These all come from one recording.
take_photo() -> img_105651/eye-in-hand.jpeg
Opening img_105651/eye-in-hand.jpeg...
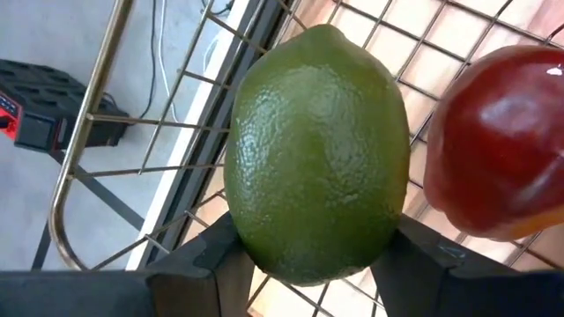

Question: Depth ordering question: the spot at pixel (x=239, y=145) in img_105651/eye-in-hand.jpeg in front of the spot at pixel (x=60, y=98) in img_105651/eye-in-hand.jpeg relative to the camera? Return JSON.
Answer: {"value": true}

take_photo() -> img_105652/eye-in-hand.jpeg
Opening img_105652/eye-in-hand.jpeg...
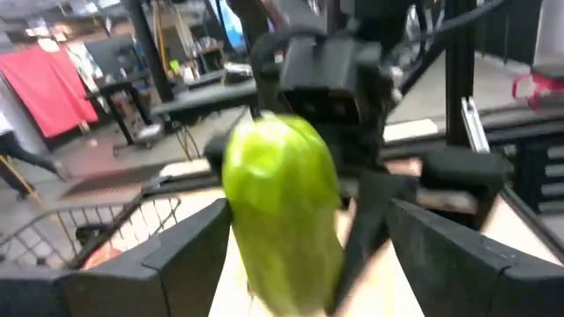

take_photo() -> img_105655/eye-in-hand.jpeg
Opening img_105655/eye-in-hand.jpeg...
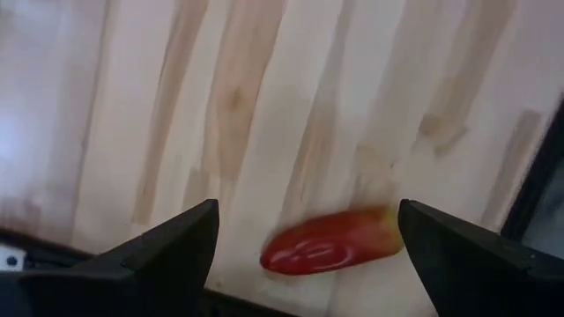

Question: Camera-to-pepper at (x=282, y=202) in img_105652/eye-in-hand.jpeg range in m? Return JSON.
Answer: {"value_m": 0.100}

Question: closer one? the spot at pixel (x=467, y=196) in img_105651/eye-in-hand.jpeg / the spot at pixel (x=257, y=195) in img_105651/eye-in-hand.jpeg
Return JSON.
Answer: {"value": "spot at pixel (x=257, y=195) in img_105651/eye-in-hand.jpeg"}

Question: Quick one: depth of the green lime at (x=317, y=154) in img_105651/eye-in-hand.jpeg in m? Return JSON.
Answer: {"value_m": 0.065}

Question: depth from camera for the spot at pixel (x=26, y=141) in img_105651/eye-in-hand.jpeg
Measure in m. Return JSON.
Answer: {"value_m": 0.975}

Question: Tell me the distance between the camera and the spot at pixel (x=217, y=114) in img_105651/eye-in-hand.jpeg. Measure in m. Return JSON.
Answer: {"value_m": 0.199}

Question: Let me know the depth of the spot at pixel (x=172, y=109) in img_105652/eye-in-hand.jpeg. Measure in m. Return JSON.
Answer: {"value_m": 0.997}

